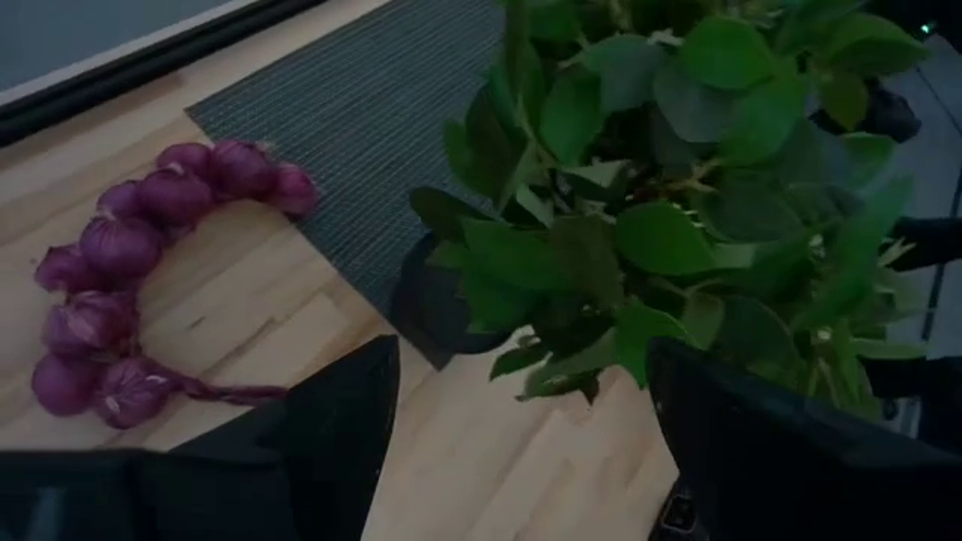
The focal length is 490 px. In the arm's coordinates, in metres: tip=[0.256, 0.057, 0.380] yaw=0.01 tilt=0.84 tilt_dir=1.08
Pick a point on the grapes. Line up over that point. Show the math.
Grapes: at (121, 244)
Where the gripper would land: (291, 432)
Error right in the image ≈ -0.143 m
Error up in the image ≈ 0.119 m
Image right, in the arm's axes = (cos(yaw), sin(yaw)) = (cos(0.01), sin(0.01)) = (1.000, 0.010)
Image up, in the arm's axes = (-sin(yaw), cos(yaw)) = (-0.010, 1.000)
Move = error right × image right + error up × image up = -0.143 × (1.000, 0.010) + 0.119 × (-0.010, 1.000) = (-0.144, 0.118) m
Target = tip + move = (0.256, 0.057) + (-0.144, 0.118) = (0.112, 0.175) m
Length of the move = √((-0.144)² + 0.118²) = 0.186 m
Lined up before the move (within 0.02 m)? 0.186 ≥ 0.02, so no
